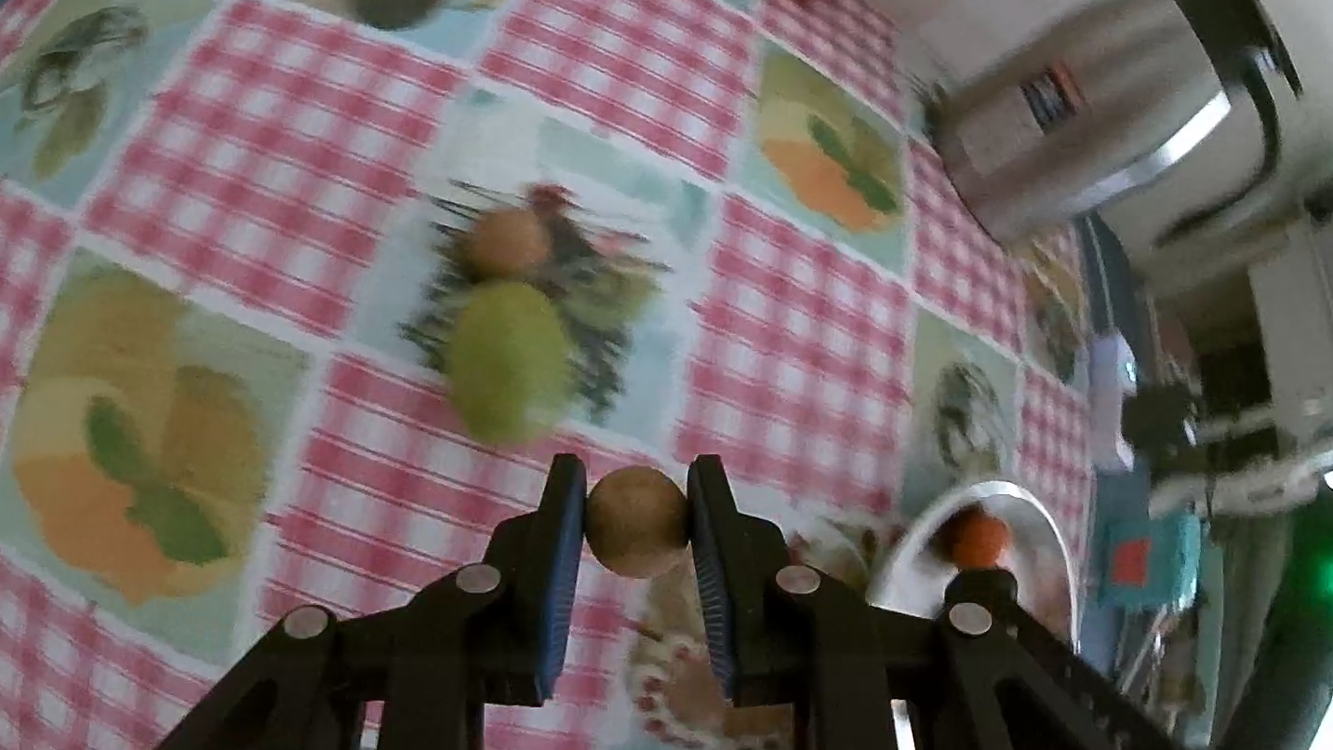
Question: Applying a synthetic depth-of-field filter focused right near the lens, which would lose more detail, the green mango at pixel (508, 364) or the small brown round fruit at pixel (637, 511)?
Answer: The green mango

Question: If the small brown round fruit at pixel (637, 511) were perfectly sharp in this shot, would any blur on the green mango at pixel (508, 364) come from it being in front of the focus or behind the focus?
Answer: Behind the focus

